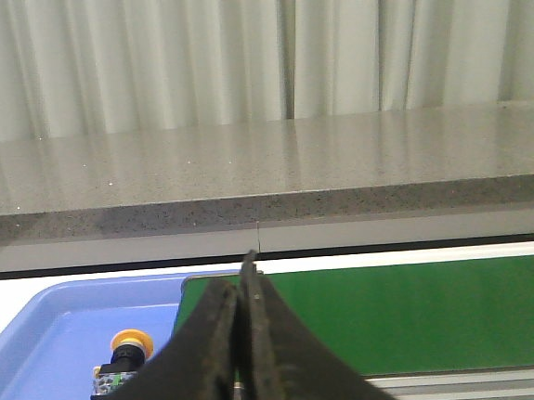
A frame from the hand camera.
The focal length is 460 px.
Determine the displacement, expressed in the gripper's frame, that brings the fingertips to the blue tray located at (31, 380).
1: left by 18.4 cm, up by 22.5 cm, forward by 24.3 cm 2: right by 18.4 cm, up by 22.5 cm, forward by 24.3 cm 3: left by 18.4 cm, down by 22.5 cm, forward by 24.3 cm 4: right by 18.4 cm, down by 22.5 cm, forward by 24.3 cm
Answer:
3
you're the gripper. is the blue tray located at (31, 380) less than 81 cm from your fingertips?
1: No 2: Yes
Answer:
2
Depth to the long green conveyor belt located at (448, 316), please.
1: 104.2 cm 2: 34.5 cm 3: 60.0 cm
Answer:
2
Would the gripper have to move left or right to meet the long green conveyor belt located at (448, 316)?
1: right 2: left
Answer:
1
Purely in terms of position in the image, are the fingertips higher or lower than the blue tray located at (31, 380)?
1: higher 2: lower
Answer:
1
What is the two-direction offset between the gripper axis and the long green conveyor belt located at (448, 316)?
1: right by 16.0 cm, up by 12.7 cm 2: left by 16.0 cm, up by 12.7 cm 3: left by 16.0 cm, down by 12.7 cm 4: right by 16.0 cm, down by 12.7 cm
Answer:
4
